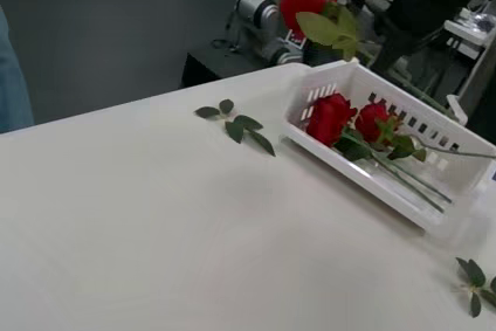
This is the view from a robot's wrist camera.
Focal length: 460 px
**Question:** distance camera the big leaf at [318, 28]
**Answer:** Roughly 64.7 cm

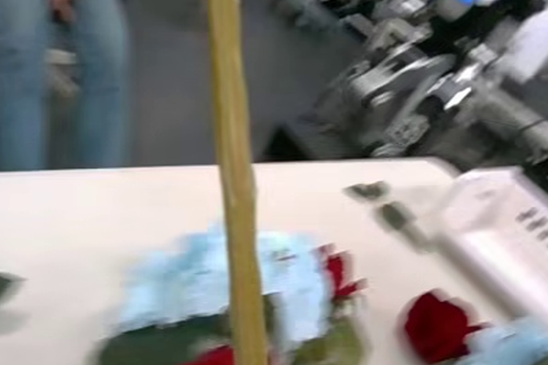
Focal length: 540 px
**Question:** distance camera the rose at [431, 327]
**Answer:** Roughly 58.3 cm

